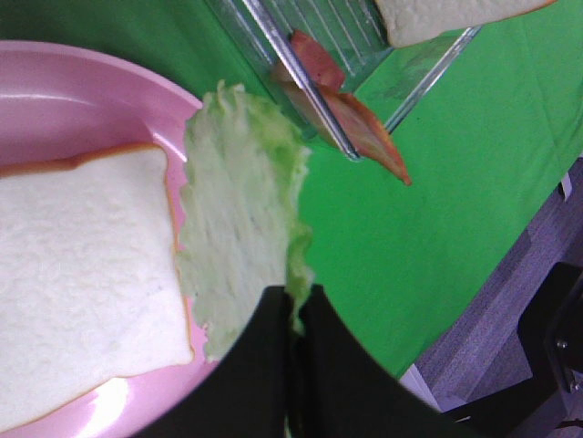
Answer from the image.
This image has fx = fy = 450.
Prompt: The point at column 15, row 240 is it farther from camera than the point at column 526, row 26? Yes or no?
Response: no

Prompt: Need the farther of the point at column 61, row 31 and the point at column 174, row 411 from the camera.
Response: That would be the point at column 61, row 31.

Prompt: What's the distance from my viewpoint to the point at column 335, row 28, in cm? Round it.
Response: 26 cm from the camera.

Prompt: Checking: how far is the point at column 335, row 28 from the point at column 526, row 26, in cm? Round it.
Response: I get 21 cm.

